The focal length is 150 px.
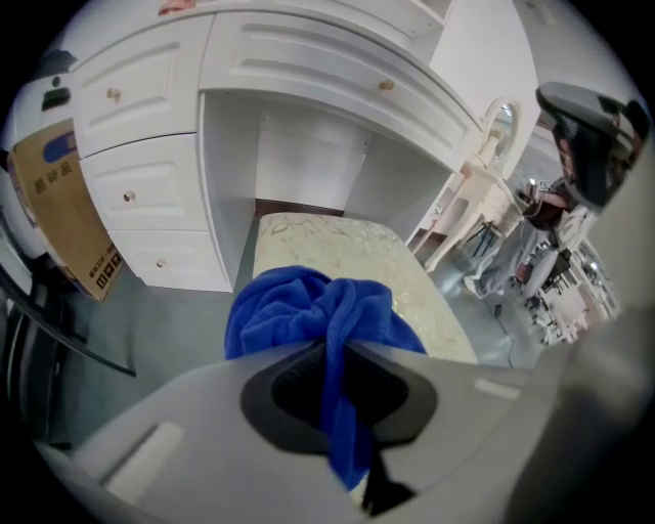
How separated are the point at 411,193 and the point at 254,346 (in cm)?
60.3

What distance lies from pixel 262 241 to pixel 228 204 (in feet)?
1.209

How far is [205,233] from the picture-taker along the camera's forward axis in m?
0.323

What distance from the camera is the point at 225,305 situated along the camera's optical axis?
1.620 feet

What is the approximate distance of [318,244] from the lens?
18.7 centimetres

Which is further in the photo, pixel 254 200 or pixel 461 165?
pixel 254 200

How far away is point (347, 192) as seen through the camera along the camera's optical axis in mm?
944

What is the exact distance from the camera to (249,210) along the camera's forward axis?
0.727 metres

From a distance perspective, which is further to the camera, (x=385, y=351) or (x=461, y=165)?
(x=461, y=165)

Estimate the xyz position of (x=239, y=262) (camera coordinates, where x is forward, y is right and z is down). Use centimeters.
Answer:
(62.1, -39.5, 0.6)

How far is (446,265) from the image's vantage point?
1.212 m

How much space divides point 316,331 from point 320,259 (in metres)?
0.085

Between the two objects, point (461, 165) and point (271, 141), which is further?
point (271, 141)

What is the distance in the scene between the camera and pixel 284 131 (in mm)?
613

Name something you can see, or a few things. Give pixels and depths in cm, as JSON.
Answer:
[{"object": "seat", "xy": [337, 241], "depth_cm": 20.2}, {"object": "cloth", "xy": [302, 306], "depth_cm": 11.7}]

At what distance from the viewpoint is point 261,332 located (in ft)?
0.331

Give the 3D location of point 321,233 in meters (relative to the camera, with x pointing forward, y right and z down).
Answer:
(0.203, -0.011, -0.037)

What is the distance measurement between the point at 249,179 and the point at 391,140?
2.202ft
